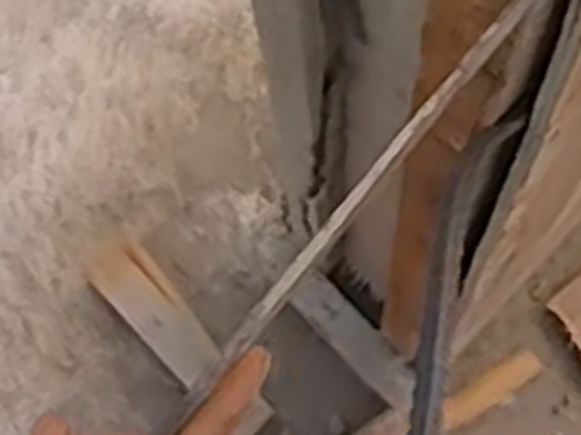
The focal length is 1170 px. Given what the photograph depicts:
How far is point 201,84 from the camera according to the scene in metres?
1.64

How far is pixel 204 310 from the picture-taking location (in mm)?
1577

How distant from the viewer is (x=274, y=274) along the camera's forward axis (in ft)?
4.97

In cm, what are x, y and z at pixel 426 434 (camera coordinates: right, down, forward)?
(6.8, 10.9, 60.1)

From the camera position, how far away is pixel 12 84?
1659mm

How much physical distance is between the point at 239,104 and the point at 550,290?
0.49 metres

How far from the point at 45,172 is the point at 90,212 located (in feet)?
0.29

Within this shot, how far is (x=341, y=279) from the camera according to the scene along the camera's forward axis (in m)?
1.44

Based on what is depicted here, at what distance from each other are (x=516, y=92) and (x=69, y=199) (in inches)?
43.29

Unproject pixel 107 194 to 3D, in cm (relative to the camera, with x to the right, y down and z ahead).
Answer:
(-25.1, -3.2, 159.3)

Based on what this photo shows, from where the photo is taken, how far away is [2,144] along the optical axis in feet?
5.37

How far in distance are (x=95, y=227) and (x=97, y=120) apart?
157 mm

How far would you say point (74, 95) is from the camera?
164.5 centimetres

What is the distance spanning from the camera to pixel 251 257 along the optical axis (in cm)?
157.7

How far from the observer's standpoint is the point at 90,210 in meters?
1.60

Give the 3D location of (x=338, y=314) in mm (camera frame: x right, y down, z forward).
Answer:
(57, 118, 1447)

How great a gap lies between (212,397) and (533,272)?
3.864 feet
